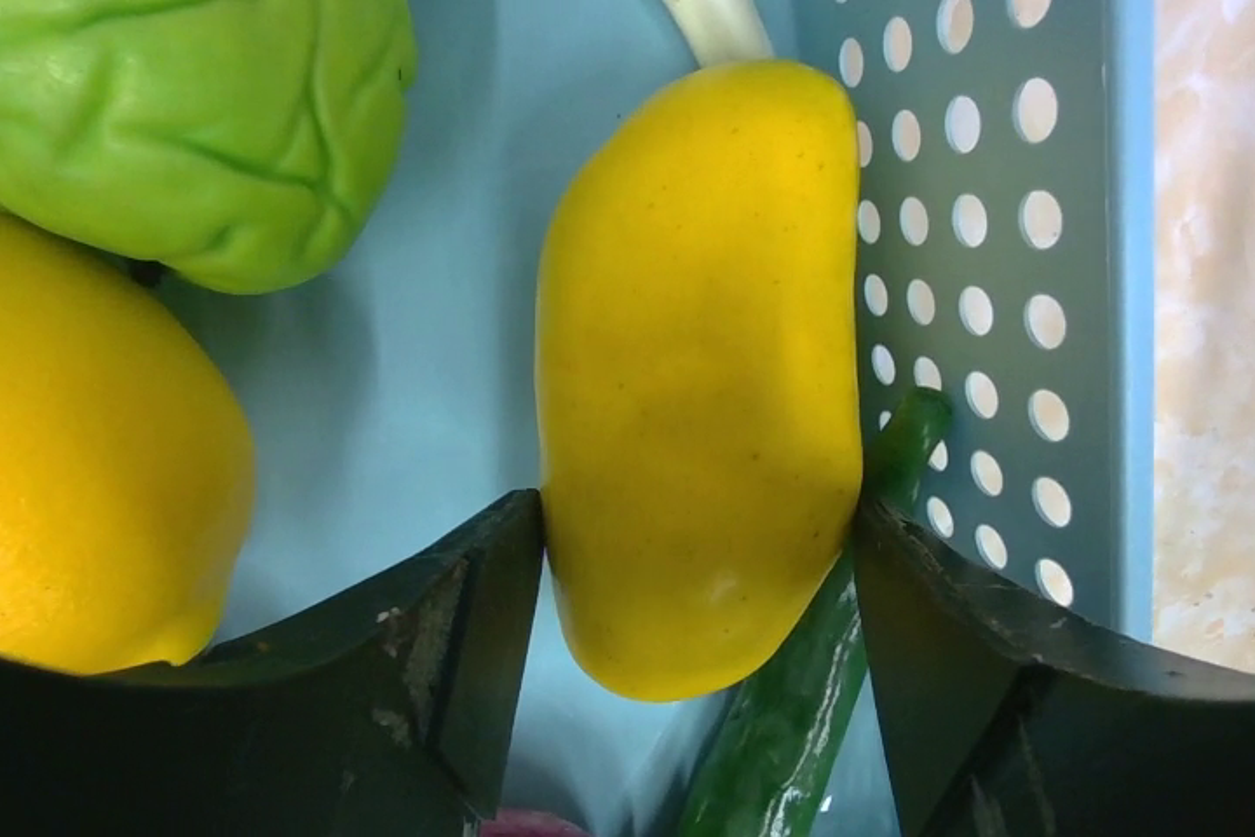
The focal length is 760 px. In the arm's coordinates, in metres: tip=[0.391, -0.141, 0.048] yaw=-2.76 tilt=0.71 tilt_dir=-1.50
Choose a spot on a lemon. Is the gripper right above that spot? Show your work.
Lemon: pixel (63, 454)
Spot straight below the gripper: (692, 516)
Offset right in the picture ≈ -0.091 m
Offset up in the picture ≈ 0.023 m
Picture right, in the arm's axes = (cos(yaw), sin(yaw)) = (cos(-2.76), sin(-2.76)) = (-0.928, -0.372)
Picture up, in the arm's axes = (-sin(yaw), cos(yaw)) = (0.372, -0.928)
Move = offset right · picture right + offset up · picture up = -0.091 · (-0.928, -0.372) + 0.023 · (0.372, -0.928) = (0.093, 0.013) m
New position = tip + move = (0.391, -0.141) + (0.093, 0.013) = (0.484, -0.128) m
Length of the move = √(0.093² + 0.013²) = 0.094 m
Lined up (within 0.02 m)? 0.094 ≥ 0.02, so no
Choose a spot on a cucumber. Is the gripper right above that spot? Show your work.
Cucumber: pixel (802, 700)
Spot straight below the gripper: (692, 516)
Offset right in the picture ≈ 0.029 m
Offset up in the picture ≈ -0.049 m
Picture right, in the arm's axes = (cos(yaw), sin(yaw)) = (cos(-2.76), sin(-2.76)) = (-0.928, -0.372)
Picture up, in the arm's axes = (-sin(yaw), cos(yaw)) = (0.372, -0.928)
Move = offset right · picture right + offset up · picture up = 0.029 · (-0.928, -0.372) + (-0.049) · (0.372, -0.928) = (-0.045, 0.035) m
New position = tip + move = (0.391, -0.141) + (-0.045, 0.035) = (0.346, -0.106) m
Length of the move = √((-0.045)² + 0.035²) = 0.057 m
Lined up (within 0.02 m)? 0.057 ≥ 0.02, so no
